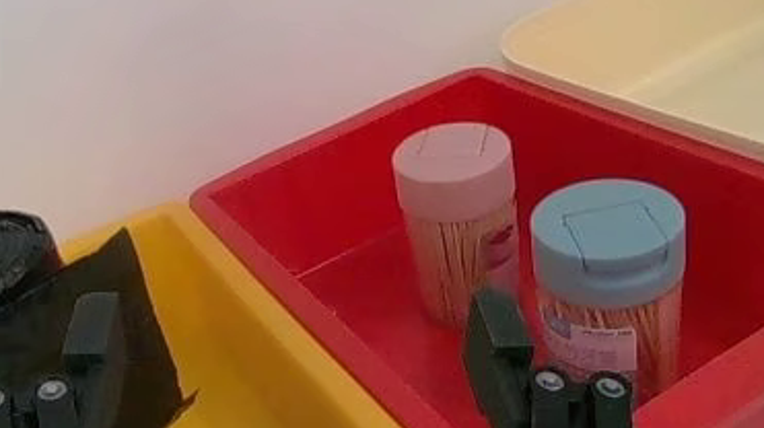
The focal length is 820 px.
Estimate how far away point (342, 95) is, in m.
0.50
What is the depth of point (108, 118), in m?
0.44
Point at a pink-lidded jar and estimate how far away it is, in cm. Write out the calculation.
Pixel: (456, 177)
Edge pixels: (407, 232), (515, 215)
Size in pixels = √((515 − 407)² + (232 − 215)²) = 109 px
Actual size ≈ 4.6 cm
Depth = focal length × actual size ÷ size in pixels = 820 × 4.6 ÷ 109 = 34.6 cm
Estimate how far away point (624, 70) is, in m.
0.50
